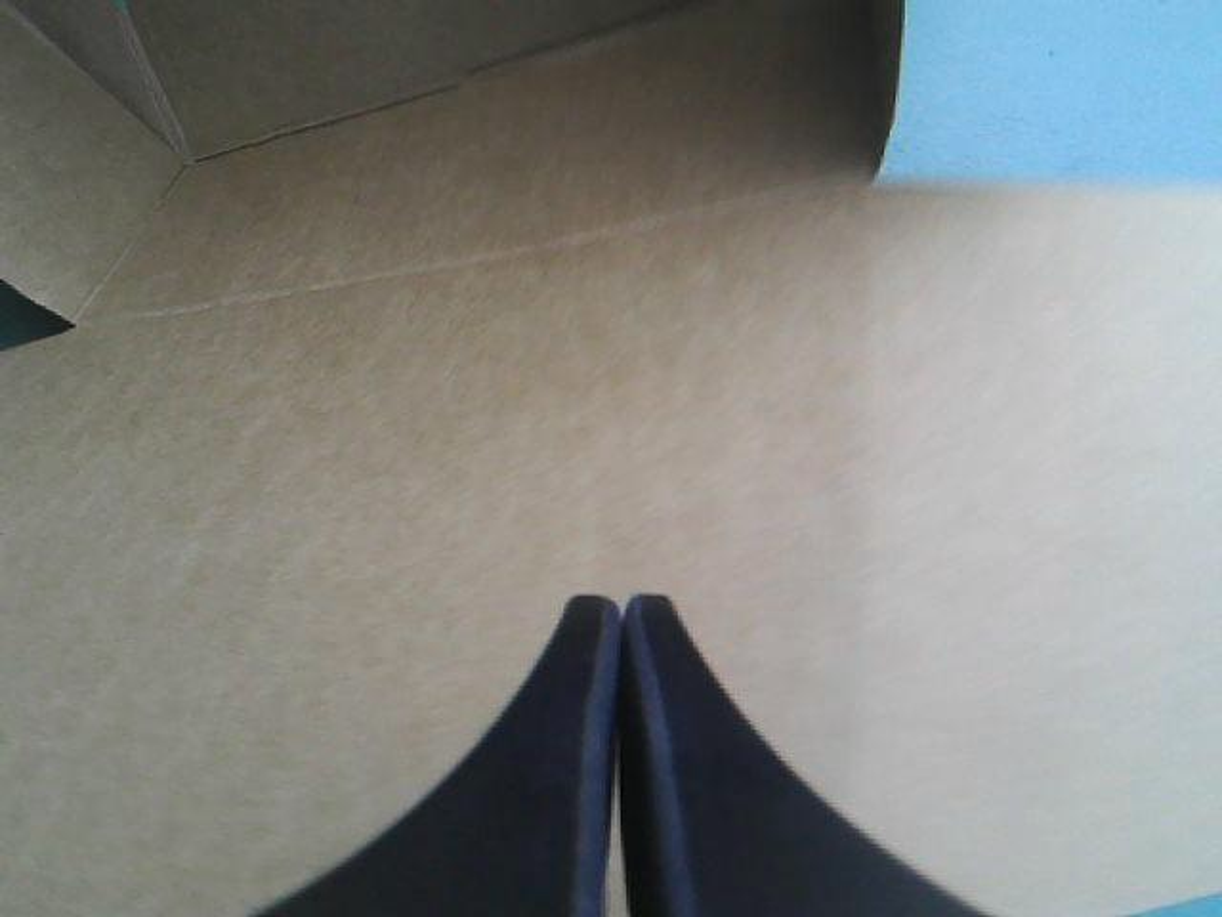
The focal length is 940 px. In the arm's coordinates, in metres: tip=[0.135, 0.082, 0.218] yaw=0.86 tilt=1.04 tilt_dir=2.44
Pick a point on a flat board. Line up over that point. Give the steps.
Flat board: at (480, 383)
Spot straight below the gripper: (609, 907)
Gap right in the image ~ -0.048 m
Gap up in the image ~ 0.165 m
Image right, in the arm's axes = (cos(yaw), sin(yaw)) = (cos(0.86), sin(0.86)) = (0.652, 0.758)
Image up, in the arm's axes = (-sin(yaw), cos(yaw)) = (-0.758, 0.652)
Move = gap right * image right + gap up * image up = -0.048 * (0.652, 0.758) + 0.165 * (-0.758, 0.652) = (-0.156, 0.071) m
Goal = tip + move = (0.135, 0.082) + (-0.156, 0.071) = (-0.021, 0.153) m
Length of the move = sqrt((-0.156)**2 + 0.071**2) = 0.171 m
Lined up to begin with (within 0.02 m)? 0.171 >= 0.02, so no
